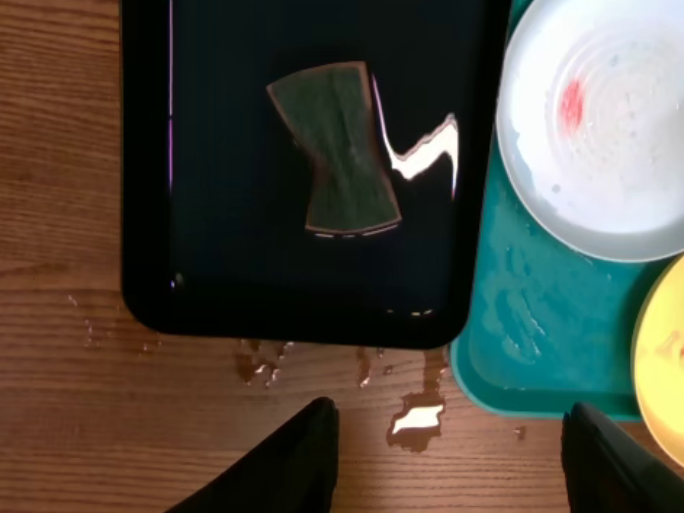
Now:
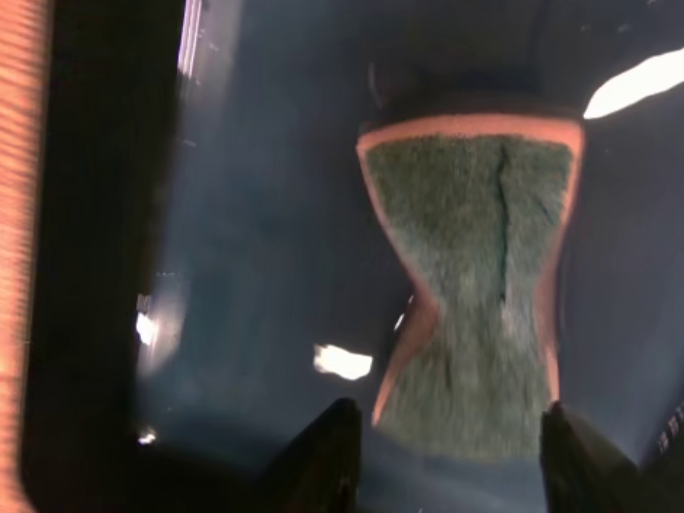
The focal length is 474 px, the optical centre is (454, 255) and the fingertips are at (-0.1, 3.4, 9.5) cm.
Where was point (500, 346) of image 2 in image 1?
[355, 168]
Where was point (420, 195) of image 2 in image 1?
[299, 97]
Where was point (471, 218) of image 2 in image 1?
[323, 106]
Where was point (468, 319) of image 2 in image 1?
[334, 153]
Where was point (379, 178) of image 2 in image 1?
[279, 98]
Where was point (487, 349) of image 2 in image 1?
[348, 168]
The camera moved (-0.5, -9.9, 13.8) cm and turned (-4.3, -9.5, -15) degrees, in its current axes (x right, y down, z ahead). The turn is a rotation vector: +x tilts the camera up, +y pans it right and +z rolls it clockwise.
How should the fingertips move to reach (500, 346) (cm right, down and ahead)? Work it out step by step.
Same point in image 1: (355, 168)
Lens distortion: small
Without the rotation = (355, 168) rotated by (4.3, 9.5, 15) degrees = (463, 120)
Disparity in y = 120 - 346 = -226 px
Pixels from centre = 120 - 255 = -135 px
Depth = (focal length * move down - pixels from centre * move ahead) / disparity = (474 * (-9.9) - (-135) * 13.8) / (-226) = (-4692.6 - (-1863)) / (-226) = -2829.6 / (-226) = 12.5 cm
Right of the camera = (x - centre x) * depth / focal length = (500 - 454) * 12.5 / 474 = 1.2 cm
Down from the camera = (y - centre y) * depth / focal length = (346 - 255) * 12.5 / 474 = 2.4 cm
From the fingertips = (right, down, depth) - fingertips = (1.2, 2.4, 12.5) - (-0.1, 3.4, 9.5) = (1.3, -1.0, 3.0) cm
Between the fingers? no
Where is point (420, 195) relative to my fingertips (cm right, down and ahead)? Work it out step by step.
Same point in image 1: (299, 97)
Lens distortion: small
Without the rotation = (299, 97) rotated by (4.3, 9.5, 15) degrees = (428, 38)
Disparity in y = 38 - 195 = -157 px
Pixels from centre = 38 - 255 = -217 px
Depth = (focal length * move down - pixels from centre * move ahead) / disparity = (474 * (-9.9) - (-217) * 13.8) / (-157) = (-4692.6 - (-2994.6)) / (-157) = -1698 / (-157) = 10.8 cm
Right of the camera = (x - centre x) * depth / focal length = (420 - 454) * 10.8 / 474 = -0.8 cm
Down from the camera = (y - centre y) * depth / focal length = (195 - 255) * 10.8 / 474 = -1.4 cm
From the fingertips = (right, down, depth) - fingertips = (-0.8, -1.4, 10.8) - (-0.1, 3.4, 9.5) = (-0.7, -4.8, 1.3) cm
Between the fingers? no
